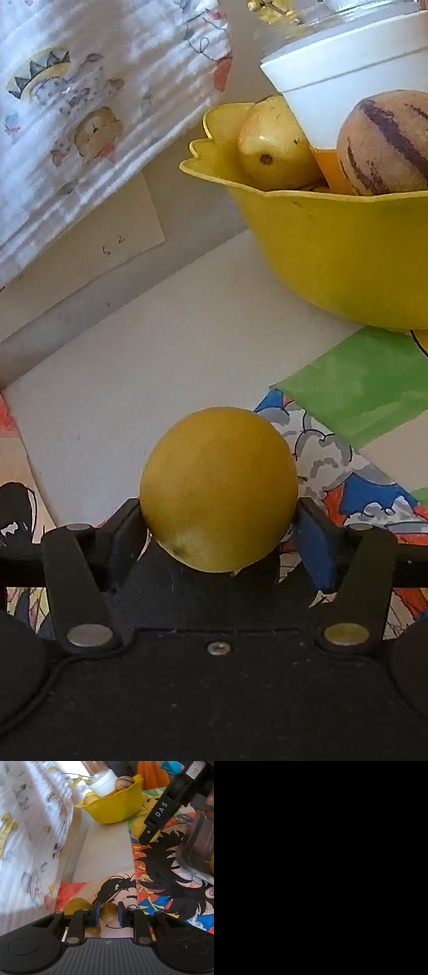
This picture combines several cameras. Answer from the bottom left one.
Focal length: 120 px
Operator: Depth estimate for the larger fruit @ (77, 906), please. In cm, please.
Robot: The larger fruit @ (77, 906) sits about 15.1 centimetres away.
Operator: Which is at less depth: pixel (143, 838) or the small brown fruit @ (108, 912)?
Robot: Going with the small brown fruit @ (108, 912).
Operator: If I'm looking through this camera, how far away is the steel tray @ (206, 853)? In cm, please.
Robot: Estimated at 15.6 centimetres.
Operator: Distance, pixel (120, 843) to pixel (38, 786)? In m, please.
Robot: Looks like 0.234 metres.
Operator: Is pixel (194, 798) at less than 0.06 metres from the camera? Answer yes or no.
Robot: No.
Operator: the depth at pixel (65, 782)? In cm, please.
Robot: Roughly 27.3 centimetres.
